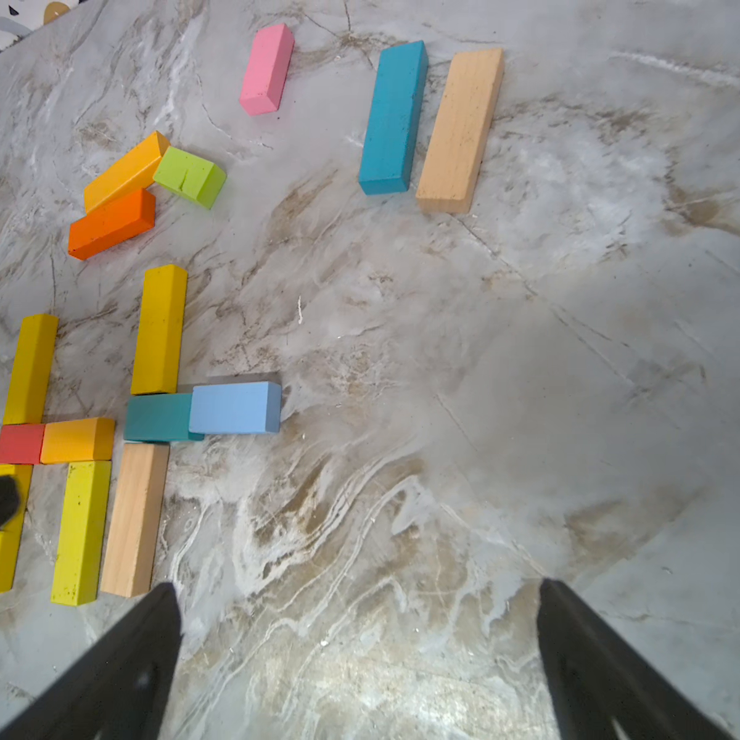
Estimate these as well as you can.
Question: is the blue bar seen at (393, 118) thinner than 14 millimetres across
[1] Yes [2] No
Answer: [2] No

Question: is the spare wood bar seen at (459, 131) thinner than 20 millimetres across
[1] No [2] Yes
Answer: [1] No

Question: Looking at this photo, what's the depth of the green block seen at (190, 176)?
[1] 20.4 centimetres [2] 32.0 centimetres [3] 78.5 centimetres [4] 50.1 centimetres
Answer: [2] 32.0 centimetres

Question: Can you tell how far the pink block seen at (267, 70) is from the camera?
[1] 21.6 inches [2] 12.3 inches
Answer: [2] 12.3 inches

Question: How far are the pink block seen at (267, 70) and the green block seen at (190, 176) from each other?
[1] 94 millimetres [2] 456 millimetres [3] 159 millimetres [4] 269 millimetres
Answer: [1] 94 millimetres

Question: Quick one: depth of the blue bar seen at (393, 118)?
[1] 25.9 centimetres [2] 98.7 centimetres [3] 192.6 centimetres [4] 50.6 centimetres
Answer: [1] 25.9 centimetres

